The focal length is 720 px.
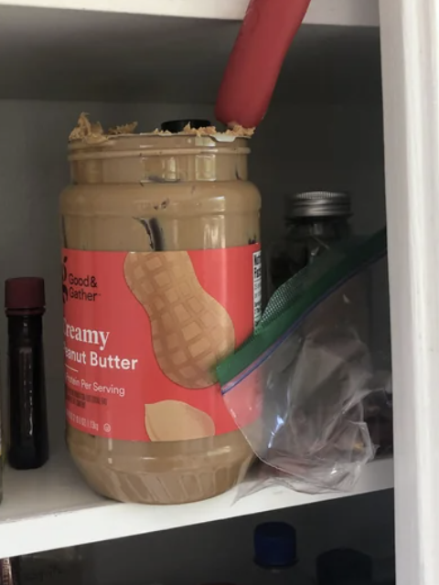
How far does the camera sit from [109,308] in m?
0.45

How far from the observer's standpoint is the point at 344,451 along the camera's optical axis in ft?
1.71

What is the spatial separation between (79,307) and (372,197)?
0.47m

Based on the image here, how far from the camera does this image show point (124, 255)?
0.44m

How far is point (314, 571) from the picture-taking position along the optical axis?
2.86ft

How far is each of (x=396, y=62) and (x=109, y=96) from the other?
1.13ft

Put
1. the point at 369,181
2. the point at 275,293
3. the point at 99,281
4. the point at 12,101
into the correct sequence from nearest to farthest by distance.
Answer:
the point at 99,281
the point at 275,293
the point at 12,101
the point at 369,181

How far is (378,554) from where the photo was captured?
2.97 ft

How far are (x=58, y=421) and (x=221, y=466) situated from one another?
300mm

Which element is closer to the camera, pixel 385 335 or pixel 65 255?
pixel 65 255

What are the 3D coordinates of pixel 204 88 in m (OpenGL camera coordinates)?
(-0.01, 0.20, -0.71)

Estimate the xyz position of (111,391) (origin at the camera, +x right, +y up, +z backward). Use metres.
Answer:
(-0.07, -0.06, -0.46)

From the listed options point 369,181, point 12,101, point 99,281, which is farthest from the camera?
point 369,181

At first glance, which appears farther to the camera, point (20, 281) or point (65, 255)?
point (20, 281)

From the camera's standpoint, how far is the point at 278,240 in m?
0.69

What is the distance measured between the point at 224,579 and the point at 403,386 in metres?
0.47

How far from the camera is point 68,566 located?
754 mm

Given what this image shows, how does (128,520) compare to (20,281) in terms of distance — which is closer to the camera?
(128,520)

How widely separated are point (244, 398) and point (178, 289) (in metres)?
0.09

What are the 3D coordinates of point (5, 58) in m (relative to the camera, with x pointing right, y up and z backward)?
(-0.16, 0.18, -0.54)

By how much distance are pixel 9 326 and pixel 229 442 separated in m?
0.22

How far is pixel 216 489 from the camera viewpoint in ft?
1.58

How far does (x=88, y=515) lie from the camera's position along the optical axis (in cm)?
47
